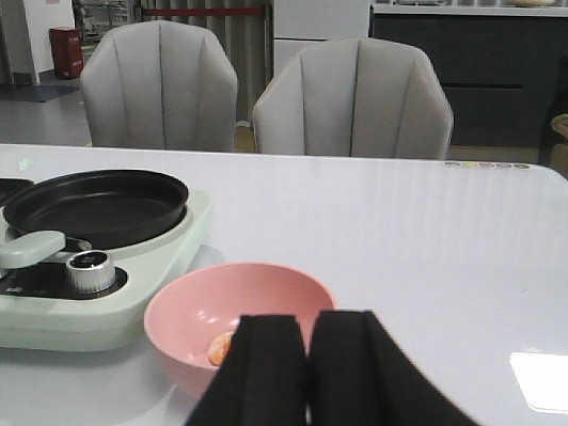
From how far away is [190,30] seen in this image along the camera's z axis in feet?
5.828

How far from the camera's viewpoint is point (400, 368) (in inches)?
3.42

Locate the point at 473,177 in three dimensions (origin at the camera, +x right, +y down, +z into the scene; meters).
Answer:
(0.294, -0.055, 0.813)

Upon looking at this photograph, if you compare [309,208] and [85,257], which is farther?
[309,208]

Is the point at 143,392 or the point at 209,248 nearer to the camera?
the point at 143,392

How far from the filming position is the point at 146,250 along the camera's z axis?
450mm

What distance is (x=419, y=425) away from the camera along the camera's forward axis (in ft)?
0.237

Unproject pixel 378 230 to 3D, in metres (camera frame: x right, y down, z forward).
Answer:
(0.115, 0.021, 0.635)

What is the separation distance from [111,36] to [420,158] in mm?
1080

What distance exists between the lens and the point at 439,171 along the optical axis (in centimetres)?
83.9

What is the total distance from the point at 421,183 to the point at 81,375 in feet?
1.831

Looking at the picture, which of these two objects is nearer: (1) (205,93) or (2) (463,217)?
(2) (463,217)

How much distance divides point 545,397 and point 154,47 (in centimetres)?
166.5

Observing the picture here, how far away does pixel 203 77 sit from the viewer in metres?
1.729

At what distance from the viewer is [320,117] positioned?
4.389ft

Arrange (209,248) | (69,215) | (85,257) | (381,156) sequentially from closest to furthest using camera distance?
(85,257), (69,215), (209,248), (381,156)

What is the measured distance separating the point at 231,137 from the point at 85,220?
1.259 metres

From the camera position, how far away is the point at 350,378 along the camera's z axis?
90 millimetres

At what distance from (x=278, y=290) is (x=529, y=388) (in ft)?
0.650

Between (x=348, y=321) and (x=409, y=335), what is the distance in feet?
1.169

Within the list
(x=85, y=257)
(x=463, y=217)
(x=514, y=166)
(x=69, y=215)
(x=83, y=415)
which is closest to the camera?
(x=83, y=415)

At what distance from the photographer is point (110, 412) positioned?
36.3 cm

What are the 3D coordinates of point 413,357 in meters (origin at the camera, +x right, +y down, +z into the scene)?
(0.102, 0.113, 0.413)
